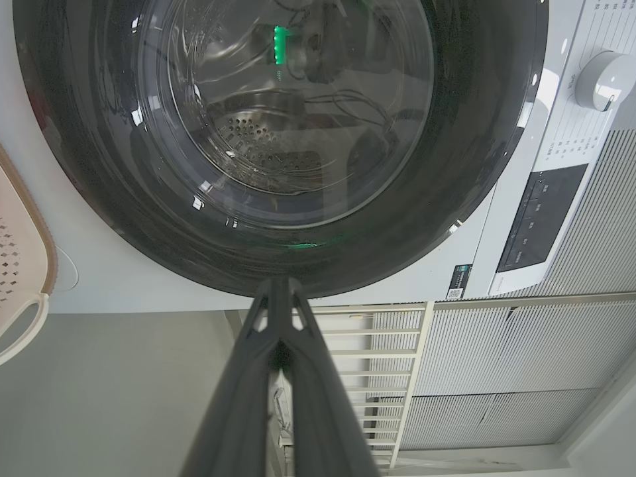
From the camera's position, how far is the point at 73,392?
58.8 cm

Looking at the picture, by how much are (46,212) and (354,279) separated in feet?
1.358

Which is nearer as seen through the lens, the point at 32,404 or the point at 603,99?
the point at 603,99

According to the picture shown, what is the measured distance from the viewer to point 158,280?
0.430 metres

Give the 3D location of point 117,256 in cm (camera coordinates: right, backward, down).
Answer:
(-27.3, -41.1, 2.3)

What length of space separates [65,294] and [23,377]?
19.2cm

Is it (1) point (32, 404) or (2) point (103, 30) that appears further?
(1) point (32, 404)

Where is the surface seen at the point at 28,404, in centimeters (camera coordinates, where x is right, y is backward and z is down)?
(-49.7, -47.8, 28.6)

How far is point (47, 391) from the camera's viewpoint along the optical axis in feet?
1.709

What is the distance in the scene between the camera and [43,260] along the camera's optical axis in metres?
0.390

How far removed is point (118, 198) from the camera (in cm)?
34.2

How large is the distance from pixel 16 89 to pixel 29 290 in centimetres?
25.7

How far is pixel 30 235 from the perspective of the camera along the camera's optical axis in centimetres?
37.5

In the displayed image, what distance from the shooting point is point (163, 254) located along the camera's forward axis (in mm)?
374

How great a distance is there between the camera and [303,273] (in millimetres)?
429

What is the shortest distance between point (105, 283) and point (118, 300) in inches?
1.29

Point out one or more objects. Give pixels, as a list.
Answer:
- white knob (604, 80)
- door (481, 132)
